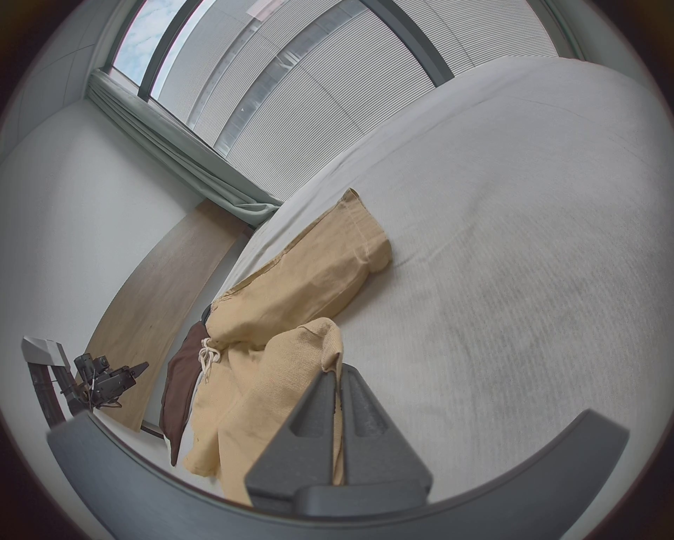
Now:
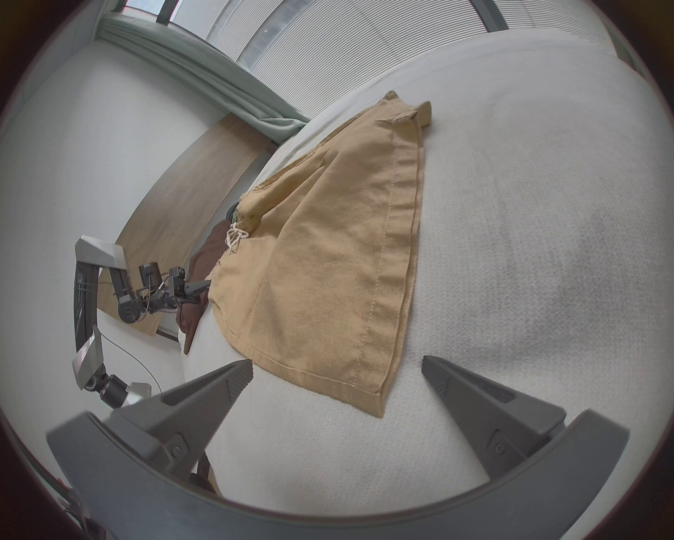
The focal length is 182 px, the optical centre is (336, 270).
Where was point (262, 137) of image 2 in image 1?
[239, 222]
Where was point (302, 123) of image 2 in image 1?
[275, 207]
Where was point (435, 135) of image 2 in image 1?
[399, 285]
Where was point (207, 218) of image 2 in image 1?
[186, 309]
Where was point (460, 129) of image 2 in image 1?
[429, 280]
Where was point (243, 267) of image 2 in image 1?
[216, 398]
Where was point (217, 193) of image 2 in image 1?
[195, 282]
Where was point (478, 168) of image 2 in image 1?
[452, 375]
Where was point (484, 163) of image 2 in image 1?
[461, 365]
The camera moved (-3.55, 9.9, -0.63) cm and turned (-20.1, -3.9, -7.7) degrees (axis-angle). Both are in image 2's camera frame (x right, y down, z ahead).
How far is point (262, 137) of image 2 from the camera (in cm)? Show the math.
In image 1: (239, 222)
Lens distortion: too large to triangulate
Estimated depth ≈ 110.9 cm
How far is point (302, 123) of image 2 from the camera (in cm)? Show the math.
In image 1: (275, 207)
Lens distortion: too large to triangulate
Estimated depth ≈ 98.5 cm
